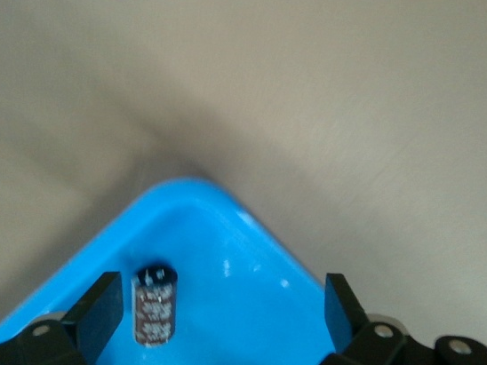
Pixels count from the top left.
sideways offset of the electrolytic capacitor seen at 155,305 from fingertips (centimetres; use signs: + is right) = -4.6
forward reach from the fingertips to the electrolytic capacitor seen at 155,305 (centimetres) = 4.8
